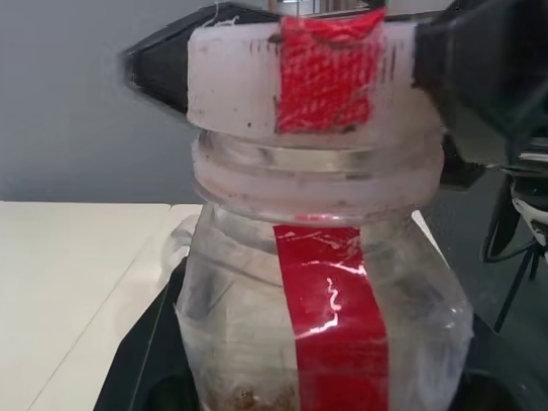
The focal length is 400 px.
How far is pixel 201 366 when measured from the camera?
0.059 meters

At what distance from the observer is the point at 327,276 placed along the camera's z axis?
0.060m

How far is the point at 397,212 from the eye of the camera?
6.2 centimetres

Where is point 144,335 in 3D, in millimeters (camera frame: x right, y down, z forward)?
(-22, 22, 65)

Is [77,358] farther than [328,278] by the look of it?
Yes

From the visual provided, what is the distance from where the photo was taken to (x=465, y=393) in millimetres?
61

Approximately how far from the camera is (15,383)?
31.5cm

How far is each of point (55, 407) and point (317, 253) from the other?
32.9 centimetres

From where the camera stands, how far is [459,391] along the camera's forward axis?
0.061 meters

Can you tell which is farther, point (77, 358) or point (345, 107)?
point (77, 358)

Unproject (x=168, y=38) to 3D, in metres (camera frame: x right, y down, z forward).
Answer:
(-0.018, -0.029, 0.069)

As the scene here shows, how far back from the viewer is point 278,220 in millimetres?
61

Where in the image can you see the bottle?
[242, 312]

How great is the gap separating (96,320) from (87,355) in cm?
4.9

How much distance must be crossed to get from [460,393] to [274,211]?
4.0cm

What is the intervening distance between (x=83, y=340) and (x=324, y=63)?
384 mm

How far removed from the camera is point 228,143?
0.062m
